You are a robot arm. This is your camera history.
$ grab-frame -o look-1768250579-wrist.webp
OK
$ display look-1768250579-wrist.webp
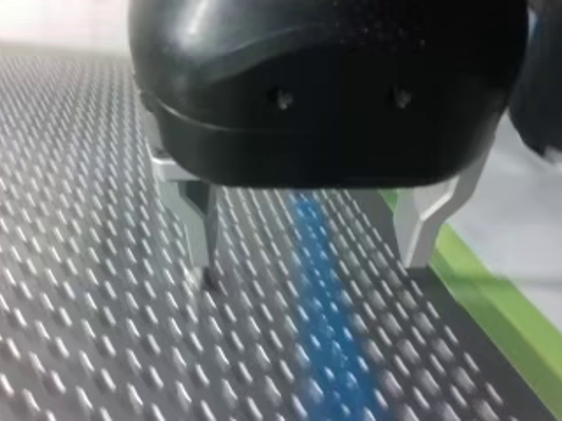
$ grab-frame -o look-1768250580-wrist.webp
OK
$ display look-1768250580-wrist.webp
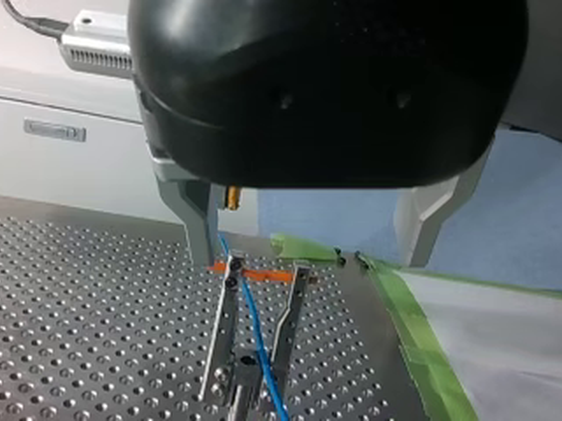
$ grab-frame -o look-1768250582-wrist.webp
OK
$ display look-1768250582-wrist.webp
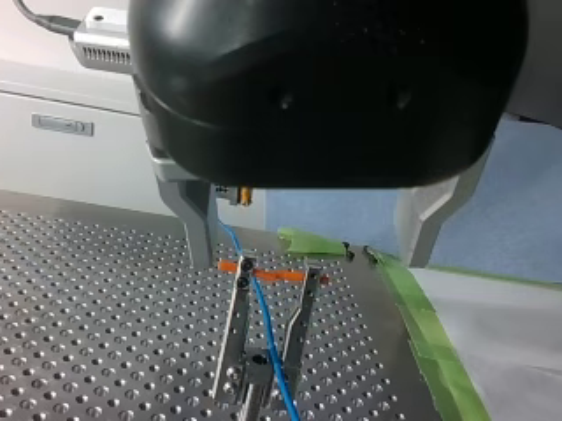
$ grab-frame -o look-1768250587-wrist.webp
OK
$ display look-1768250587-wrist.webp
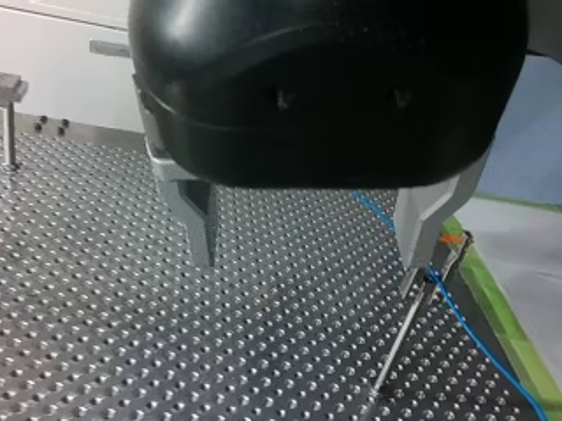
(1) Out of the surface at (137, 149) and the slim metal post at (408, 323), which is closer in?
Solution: The slim metal post at (408, 323)
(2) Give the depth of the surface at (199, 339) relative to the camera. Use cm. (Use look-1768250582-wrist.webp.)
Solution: 42.6 cm
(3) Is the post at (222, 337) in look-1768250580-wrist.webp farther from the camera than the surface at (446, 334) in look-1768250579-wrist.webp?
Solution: No
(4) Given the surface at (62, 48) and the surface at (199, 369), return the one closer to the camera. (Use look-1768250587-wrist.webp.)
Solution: The surface at (199, 369)
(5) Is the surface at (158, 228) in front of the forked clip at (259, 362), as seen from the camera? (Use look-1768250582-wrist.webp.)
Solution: No
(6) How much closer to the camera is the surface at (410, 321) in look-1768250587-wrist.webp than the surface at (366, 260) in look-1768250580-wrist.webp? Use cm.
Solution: 25.8 cm
